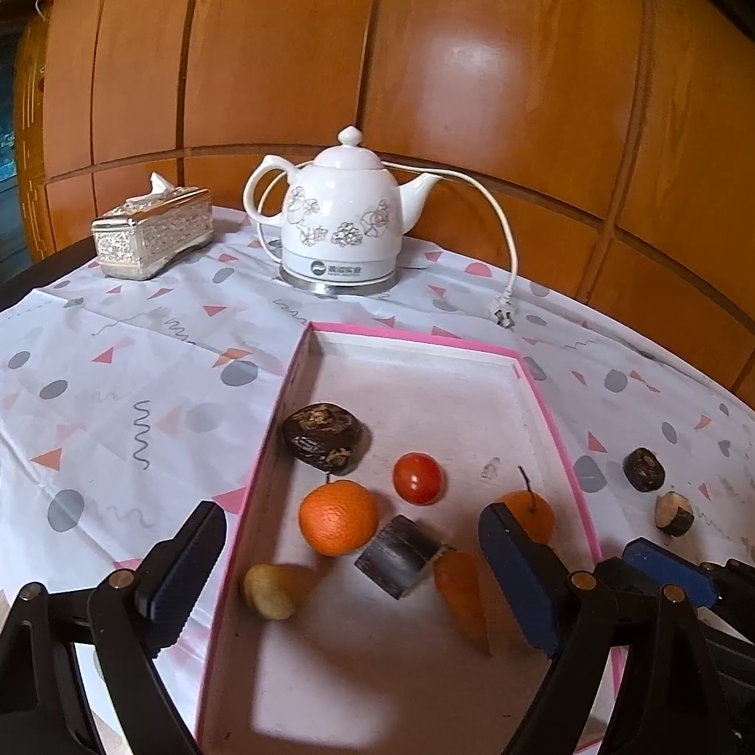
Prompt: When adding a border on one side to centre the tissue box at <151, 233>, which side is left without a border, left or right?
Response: Right

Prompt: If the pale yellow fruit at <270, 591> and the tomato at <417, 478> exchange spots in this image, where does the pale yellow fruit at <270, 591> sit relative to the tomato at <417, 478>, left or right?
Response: Right

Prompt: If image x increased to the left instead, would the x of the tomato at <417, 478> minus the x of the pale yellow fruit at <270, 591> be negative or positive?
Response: Negative

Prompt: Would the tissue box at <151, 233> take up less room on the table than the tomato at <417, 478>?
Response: No

